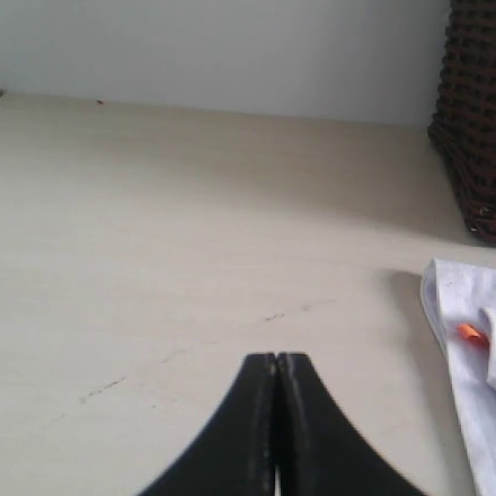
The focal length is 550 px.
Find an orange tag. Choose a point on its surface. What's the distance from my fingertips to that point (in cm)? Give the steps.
Where the fingertips would meet: at (280, 393), depth ≈ 12.0 cm
Orange tag: at (469, 333), depth ≈ 36.2 cm
Ahead = object depth - fingertip depth = 36.2 - 12.0 = 24.2 cm
Right of the fingertips ≈ 12.6 cm
Down from the fingertips ≈ 2.5 cm
Distance = √(ahead² + right² + down²) = √(24.2² + 12.6² + 2.5²) = 27.4 cm
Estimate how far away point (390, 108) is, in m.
0.654
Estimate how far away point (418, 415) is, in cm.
32.4
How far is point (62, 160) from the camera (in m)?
0.554
